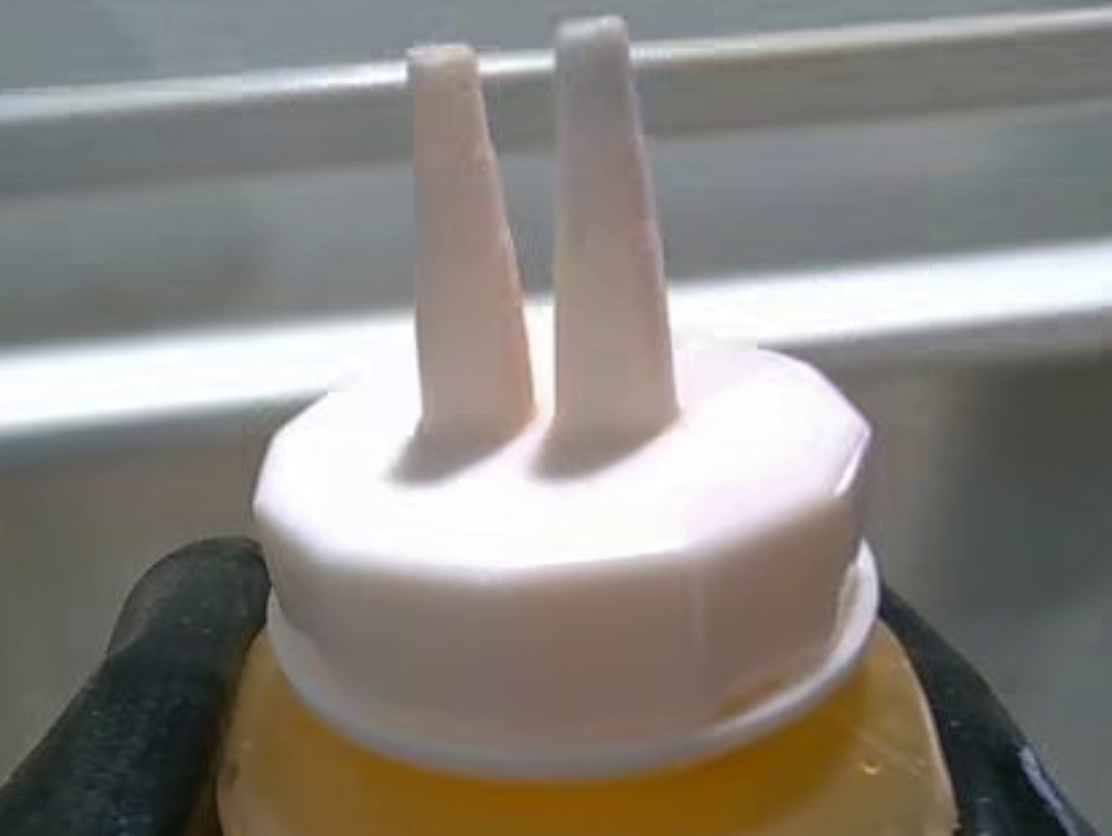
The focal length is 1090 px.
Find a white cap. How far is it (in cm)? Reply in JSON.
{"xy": [578, 557], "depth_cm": 5.3}
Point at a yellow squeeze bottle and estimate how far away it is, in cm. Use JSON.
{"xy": [589, 813], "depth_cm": 5.6}
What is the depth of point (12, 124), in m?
0.163
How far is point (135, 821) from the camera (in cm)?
5.8
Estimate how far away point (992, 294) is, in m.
0.193
